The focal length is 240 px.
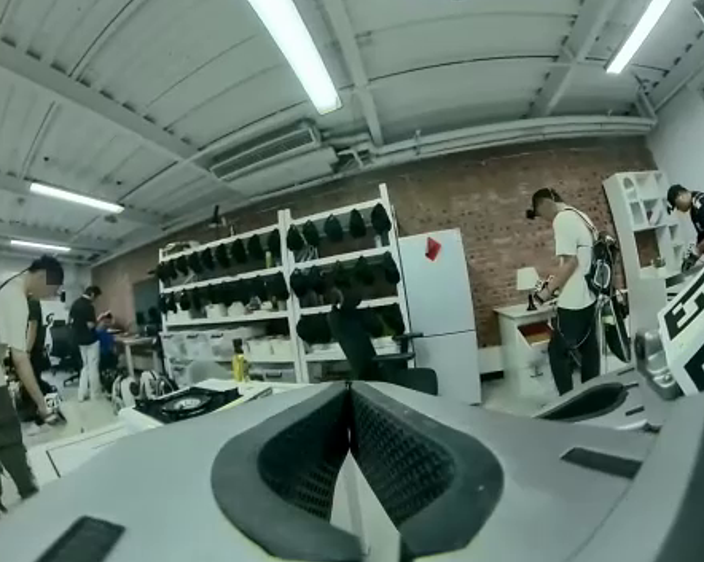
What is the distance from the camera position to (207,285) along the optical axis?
8.215ft

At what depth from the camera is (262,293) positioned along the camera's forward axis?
2.326 metres

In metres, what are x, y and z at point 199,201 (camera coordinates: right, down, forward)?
(-2.460, -1.265, 3.355)

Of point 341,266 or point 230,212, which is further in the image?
point 230,212

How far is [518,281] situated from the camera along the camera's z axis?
1.996 meters

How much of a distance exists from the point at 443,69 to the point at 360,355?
2528 millimetres

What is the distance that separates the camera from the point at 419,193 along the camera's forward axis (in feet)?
8.588

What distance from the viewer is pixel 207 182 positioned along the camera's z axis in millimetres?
2984

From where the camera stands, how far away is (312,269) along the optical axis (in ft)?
7.113

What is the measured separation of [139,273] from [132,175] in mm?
2222

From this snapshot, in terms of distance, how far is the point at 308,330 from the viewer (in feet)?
7.050

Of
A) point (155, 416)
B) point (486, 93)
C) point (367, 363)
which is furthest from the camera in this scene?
point (486, 93)

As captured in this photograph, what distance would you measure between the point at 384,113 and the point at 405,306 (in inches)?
79.14

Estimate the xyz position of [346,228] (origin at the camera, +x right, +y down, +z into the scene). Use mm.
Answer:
(-53, -504, 2258)

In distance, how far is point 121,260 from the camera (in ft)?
12.696

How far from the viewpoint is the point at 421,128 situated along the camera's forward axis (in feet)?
8.229

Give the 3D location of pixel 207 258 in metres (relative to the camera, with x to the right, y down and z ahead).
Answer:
(-1.663, -0.241, 2.511)

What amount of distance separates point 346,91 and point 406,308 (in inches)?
79.46

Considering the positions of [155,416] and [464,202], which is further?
[464,202]

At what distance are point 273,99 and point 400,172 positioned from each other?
5.303ft

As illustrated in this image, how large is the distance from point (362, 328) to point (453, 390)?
973 mm

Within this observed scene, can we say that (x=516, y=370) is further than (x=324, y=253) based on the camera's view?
No

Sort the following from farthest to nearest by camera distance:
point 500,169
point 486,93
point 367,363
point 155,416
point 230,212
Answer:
point 230,212 > point 500,169 > point 486,93 > point 367,363 > point 155,416
